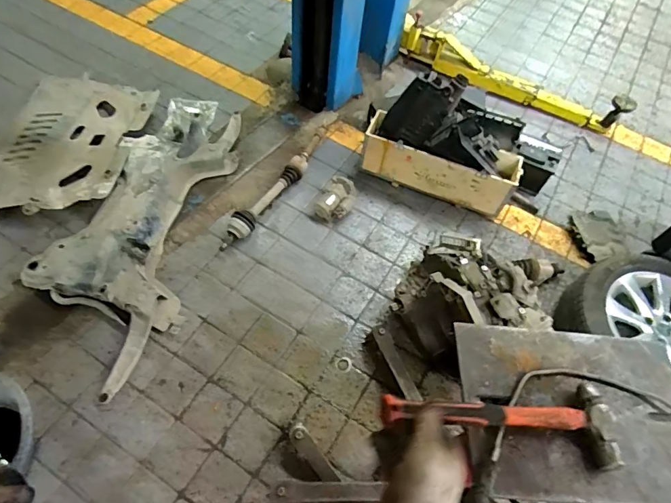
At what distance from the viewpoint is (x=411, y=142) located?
1925 millimetres

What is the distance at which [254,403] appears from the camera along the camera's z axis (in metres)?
1.423

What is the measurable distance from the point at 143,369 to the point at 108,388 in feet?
0.379

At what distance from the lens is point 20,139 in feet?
6.374

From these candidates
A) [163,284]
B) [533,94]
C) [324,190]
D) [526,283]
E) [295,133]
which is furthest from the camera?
[533,94]

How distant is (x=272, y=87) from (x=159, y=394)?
1681 mm

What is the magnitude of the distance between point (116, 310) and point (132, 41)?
1.707 m

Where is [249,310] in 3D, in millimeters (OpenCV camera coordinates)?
(-323, 220, 1607)

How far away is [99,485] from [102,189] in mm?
1078

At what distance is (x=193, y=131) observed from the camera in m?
1.882

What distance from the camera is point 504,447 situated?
0.588 meters

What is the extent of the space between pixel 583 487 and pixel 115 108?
87.68 inches

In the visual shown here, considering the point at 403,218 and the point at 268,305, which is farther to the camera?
the point at 403,218

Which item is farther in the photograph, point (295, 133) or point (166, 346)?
point (295, 133)

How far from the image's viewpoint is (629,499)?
576mm

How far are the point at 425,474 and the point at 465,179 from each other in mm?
1593

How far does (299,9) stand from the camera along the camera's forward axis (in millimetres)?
2179

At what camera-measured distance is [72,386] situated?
4.624ft

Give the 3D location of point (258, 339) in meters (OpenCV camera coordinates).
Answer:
(-0.278, 0.318, 1.551)

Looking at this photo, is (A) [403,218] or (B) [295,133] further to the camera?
(B) [295,133]

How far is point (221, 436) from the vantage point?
135.2 centimetres

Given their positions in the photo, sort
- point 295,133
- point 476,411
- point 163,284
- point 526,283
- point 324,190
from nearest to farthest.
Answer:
point 476,411, point 526,283, point 163,284, point 324,190, point 295,133

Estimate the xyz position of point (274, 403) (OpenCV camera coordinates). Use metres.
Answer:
(-0.204, 0.506, 1.428)
